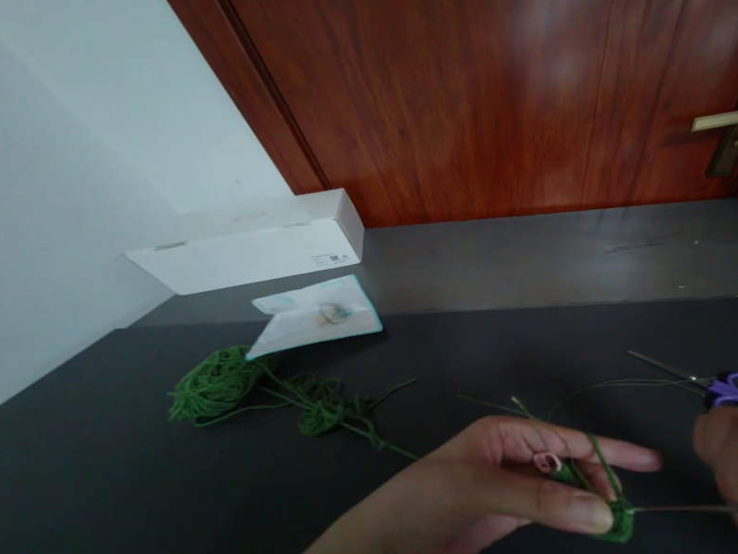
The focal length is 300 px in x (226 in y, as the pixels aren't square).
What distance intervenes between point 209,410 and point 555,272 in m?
0.492

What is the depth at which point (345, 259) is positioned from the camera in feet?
2.054

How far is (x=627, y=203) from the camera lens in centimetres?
55.9

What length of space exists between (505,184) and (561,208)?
16.0 centimetres

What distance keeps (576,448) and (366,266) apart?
0.563 m

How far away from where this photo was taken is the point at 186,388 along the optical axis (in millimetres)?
381

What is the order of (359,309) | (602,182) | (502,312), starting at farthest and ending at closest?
(602,182), (359,309), (502,312)

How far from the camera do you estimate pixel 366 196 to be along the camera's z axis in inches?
30.14

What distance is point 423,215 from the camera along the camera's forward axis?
75.4 cm

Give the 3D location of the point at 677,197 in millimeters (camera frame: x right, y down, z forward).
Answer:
(679, -246, 501)

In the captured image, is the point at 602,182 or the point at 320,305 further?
the point at 602,182

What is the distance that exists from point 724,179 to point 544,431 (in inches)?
32.23

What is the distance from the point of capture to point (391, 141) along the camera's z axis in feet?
2.125

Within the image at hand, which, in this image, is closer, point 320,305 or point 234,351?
point 234,351

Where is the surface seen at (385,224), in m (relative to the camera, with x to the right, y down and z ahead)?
(0.046, -0.181, 0.806)

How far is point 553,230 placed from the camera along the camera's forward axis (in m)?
0.536

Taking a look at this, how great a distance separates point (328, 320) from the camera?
47.7 cm

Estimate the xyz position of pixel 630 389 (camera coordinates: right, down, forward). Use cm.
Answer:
(24.4, 14.4, 21.8)

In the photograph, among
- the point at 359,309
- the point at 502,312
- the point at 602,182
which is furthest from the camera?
the point at 602,182

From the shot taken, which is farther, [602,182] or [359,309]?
[602,182]

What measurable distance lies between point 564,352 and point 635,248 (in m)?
0.314

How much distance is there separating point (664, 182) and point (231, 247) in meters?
0.883

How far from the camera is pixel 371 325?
1.417ft
